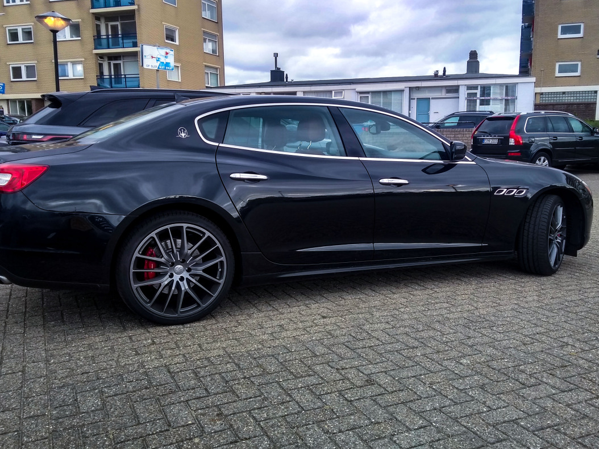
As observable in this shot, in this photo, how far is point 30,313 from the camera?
431cm

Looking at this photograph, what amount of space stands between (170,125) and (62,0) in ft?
146

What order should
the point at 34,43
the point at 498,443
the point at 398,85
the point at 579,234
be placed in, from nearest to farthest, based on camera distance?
1. the point at 498,443
2. the point at 579,234
3. the point at 398,85
4. the point at 34,43

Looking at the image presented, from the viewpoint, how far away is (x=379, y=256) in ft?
15.1

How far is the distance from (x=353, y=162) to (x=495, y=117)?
1195cm

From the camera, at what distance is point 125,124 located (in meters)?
4.32

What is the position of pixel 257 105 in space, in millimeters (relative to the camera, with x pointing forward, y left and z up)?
(4402, 314, 896)

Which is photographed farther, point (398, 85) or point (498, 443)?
point (398, 85)

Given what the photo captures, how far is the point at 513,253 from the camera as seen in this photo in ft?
17.3

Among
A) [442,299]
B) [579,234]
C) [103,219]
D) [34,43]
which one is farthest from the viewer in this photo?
[34,43]

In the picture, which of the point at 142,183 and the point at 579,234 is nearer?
the point at 142,183

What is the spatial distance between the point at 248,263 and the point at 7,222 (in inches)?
61.8

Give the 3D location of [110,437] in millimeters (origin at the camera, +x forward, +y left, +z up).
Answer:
(2609, 842, -951)

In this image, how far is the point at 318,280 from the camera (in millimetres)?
5236

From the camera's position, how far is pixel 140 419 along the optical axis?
277 centimetres

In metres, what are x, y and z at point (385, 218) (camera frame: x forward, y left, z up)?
(4.57, -0.67, 0.05)

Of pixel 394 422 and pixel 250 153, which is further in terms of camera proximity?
pixel 250 153

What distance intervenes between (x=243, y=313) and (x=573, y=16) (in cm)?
4615

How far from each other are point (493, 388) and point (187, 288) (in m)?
2.08

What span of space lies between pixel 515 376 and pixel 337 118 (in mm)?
2399

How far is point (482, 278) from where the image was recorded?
17.3ft

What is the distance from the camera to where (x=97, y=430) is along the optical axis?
105 inches

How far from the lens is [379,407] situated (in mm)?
2851
